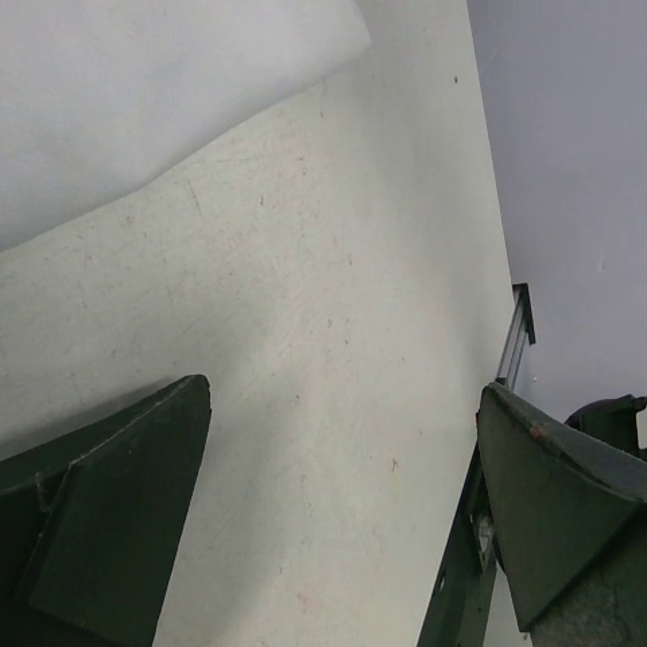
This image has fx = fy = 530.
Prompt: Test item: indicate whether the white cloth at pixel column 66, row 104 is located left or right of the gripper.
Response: left

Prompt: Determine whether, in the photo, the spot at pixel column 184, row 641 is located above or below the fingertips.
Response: below

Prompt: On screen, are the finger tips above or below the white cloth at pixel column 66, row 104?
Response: below

